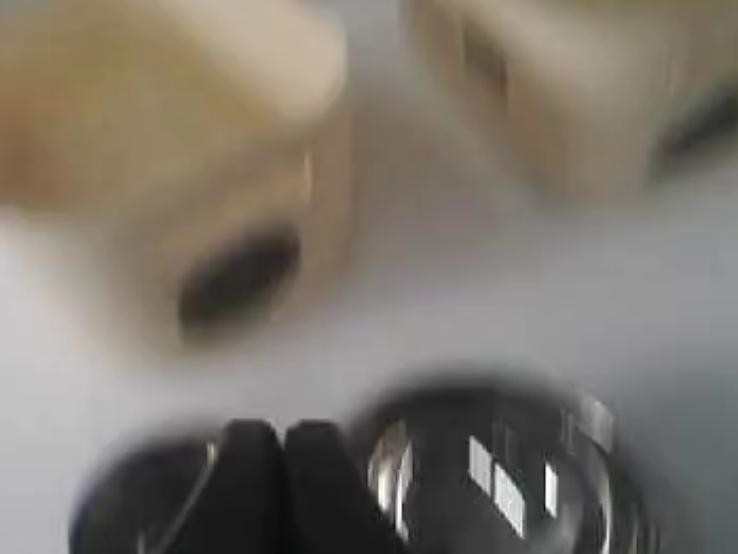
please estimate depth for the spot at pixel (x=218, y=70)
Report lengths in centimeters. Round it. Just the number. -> 59
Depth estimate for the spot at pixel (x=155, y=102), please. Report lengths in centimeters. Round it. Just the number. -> 62
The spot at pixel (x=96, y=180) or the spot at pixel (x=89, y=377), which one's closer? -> spot at pixel (x=89, y=377)
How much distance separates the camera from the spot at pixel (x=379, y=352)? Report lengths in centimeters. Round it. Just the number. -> 49
